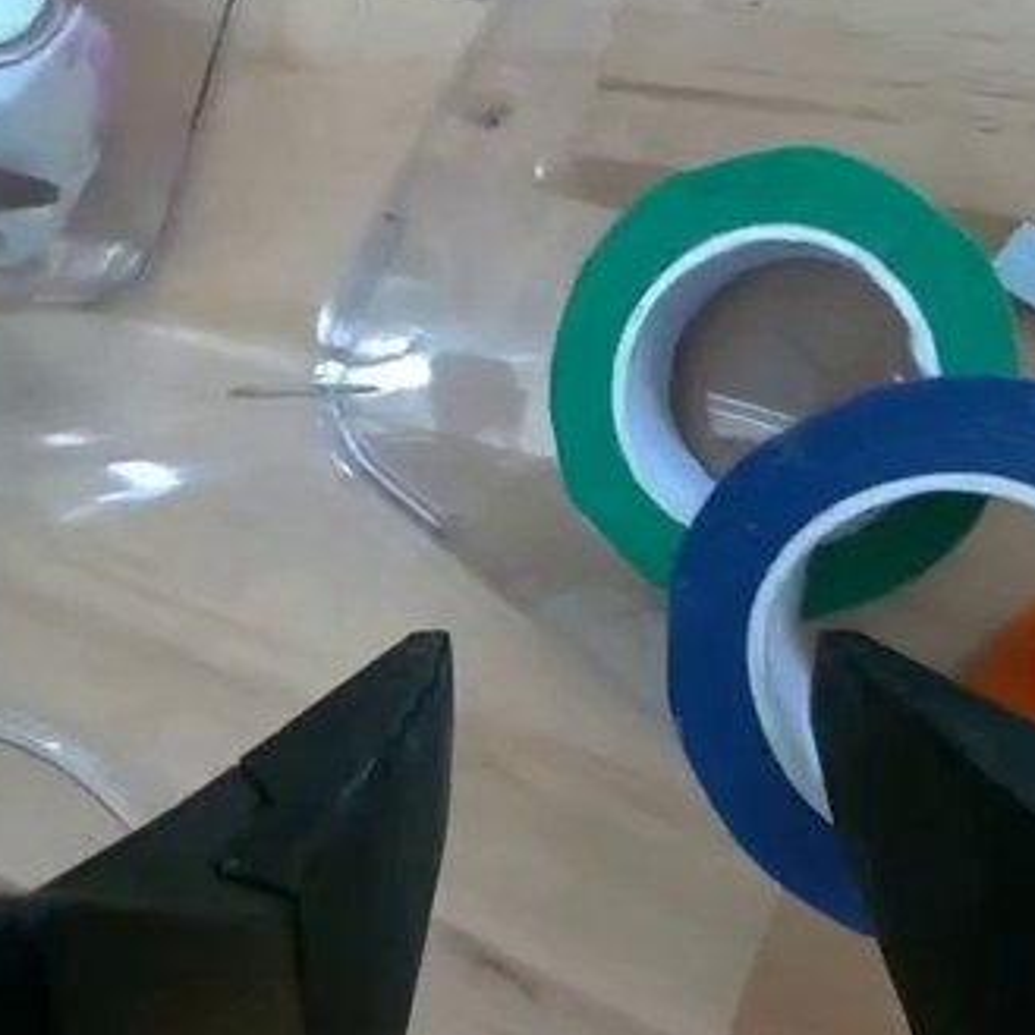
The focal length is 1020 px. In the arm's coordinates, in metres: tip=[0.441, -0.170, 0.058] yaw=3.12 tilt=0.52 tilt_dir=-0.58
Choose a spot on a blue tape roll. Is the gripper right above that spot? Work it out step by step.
Blue tape roll: pixel (979, 637)
Going straight down, the gripper lands at: (675, 649)
Offset right in the picture ≈ 0.030 m
Offset up in the picture ≈ -0.006 m
Picture right, in the arm's axes = (cos(yaw), sin(yaw)) = (cos(3.12), sin(3.12)) = (-1.000, 0.022)
Picture up, in the arm's axes = (-sin(yaw), cos(yaw)) = (-0.022, -1.000)
Move = offset right * picture right + offset up * picture up = 0.030 * (-1.000, 0.022) + (-0.006) * (-0.022, -1.000) = (-0.030, 0.007) m
Goal = tip + move = (0.441, -0.170) + (-0.030, 0.007) = (0.411, -0.163) m
Distance to move = sqrt((-0.030)^2 + 0.007^2) = 0.031 m
Lined up (within 0.02 m)? 0.031 >= 0.02, so no
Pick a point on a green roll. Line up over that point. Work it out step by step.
Green roll: pixel (775, 401)
Going straight down, the gripper lands at: (675, 649)
Offset right in the picture ≈ -0.001 m
Offset up in the picture ≈ 0.028 m
Picture right, in the arm's axes = (cos(yaw), sin(yaw)) = (cos(3.12), sin(3.12)) = (-1.000, 0.022)
Picture up, in the arm's axes = (-sin(yaw), cos(yaw)) = (-0.022, -1.000)
Move = offset right * picture right + offset up * picture up = -0.001 * (-1.000, 0.022) + 0.028 * (-0.022, -1.000) = (0.000, -0.028) m
Goal = tip + move = (0.441, -0.170) + (0.000, -0.028) = (0.441, -0.198) m
Distance to move = sqrt(0.000^2 + (-0.028)^2) = 0.028 m
Lined up to begin with (within 0.02 m)? 0.028 >= 0.02, so no
